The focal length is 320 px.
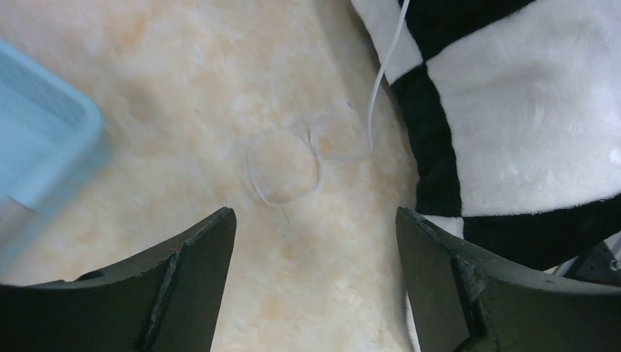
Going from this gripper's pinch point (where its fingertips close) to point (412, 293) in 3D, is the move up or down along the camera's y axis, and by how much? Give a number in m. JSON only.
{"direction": "down", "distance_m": 0.028}

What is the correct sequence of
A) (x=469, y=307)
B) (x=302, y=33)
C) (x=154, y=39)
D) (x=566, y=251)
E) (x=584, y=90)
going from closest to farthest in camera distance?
1. (x=469, y=307)
2. (x=584, y=90)
3. (x=566, y=251)
4. (x=154, y=39)
5. (x=302, y=33)

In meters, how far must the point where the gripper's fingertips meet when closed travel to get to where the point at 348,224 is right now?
0.17

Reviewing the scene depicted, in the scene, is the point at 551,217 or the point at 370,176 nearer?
the point at 551,217

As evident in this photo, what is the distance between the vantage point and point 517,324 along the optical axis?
0.199 ft

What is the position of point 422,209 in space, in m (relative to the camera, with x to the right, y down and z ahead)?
(0.102, 0.031, 0.299)

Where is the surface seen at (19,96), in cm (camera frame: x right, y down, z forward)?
(-22.5, -6.0, 23.7)

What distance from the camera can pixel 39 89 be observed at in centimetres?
20.4

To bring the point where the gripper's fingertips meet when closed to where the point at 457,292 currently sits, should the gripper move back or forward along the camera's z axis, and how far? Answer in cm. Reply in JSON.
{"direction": "back", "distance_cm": 6.3}

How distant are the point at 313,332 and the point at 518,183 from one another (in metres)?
0.20

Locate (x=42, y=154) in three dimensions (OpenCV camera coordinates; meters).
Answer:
(-0.205, -0.016, 0.234)

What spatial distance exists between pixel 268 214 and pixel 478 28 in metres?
0.23

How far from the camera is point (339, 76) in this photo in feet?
1.14

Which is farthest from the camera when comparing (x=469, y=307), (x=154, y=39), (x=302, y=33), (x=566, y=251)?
(x=302, y=33)

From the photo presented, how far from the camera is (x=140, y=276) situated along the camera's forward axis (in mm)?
72

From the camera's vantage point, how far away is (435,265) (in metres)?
0.10

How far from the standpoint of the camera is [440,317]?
98mm

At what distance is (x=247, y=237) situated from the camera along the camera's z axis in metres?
0.28

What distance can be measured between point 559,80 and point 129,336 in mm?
275

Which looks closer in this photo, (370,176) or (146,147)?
(146,147)

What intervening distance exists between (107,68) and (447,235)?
0.30 metres

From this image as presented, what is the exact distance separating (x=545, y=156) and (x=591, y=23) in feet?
0.31

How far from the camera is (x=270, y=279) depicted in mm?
274

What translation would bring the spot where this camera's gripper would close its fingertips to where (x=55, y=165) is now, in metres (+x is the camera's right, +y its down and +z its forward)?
(-0.141, -0.025, 0.020)

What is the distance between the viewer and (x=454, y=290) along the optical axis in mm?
88

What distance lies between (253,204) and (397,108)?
199mm

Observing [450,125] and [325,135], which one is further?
[325,135]
